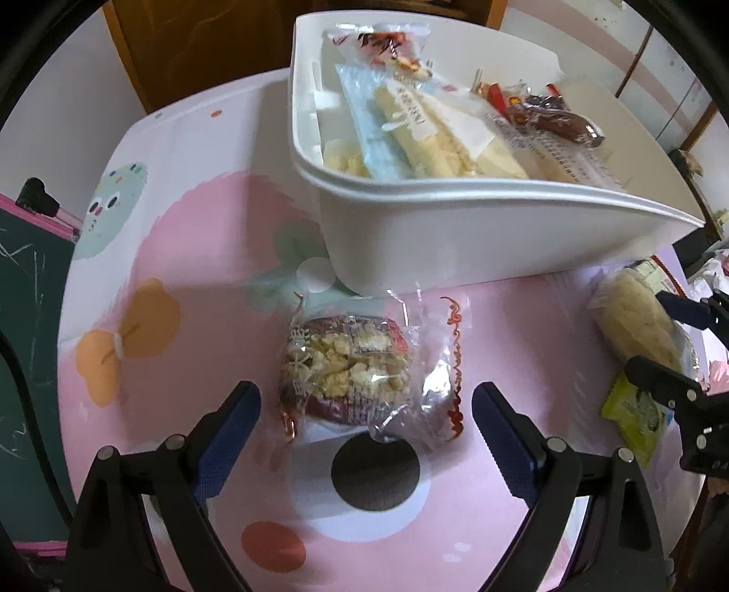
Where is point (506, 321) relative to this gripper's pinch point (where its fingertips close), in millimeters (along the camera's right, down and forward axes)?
(79, -28, 10)

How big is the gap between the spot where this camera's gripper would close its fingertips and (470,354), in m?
0.056

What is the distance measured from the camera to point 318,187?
61 millimetres

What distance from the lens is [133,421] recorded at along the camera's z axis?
113mm

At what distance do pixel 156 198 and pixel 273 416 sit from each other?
19.0cm

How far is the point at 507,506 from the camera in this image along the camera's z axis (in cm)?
10.6

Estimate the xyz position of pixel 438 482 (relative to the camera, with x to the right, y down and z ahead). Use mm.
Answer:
(36, 83, 112)

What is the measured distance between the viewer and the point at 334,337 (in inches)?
4.08

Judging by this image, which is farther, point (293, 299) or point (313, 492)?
point (293, 299)

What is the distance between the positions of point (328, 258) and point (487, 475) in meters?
0.142

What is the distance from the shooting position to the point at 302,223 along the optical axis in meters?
0.157

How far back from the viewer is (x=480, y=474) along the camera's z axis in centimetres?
11.3

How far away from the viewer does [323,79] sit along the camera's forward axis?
20.0 cm

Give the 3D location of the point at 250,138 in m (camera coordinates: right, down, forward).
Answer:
(-0.093, -0.141, 0.187)

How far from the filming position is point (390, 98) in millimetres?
124

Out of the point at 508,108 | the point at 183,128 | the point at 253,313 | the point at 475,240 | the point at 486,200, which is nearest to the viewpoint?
the point at 486,200

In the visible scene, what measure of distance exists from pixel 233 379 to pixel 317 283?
6.6 cm

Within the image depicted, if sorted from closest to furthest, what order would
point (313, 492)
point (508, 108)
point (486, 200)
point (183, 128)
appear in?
1. point (486, 200)
2. point (313, 492)
3. point (508, 108)
4. point (183, 128)

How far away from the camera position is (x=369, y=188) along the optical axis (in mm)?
58

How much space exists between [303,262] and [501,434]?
0.410ft

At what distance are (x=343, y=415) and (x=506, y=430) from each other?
5.9 cm

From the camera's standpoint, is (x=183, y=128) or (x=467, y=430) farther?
(x=183, y=128)

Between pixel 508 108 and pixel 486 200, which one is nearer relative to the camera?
pixel 486 200

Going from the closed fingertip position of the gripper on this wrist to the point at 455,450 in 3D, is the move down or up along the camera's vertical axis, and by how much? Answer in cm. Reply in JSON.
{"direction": "down", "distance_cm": 3.3}

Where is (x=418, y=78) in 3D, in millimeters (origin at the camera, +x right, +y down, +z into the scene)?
(44, -182, 162)

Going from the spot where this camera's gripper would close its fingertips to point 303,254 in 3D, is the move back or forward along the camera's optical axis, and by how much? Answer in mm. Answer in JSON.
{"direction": "forward", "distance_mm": 19}

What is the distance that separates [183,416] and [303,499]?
0.075 m
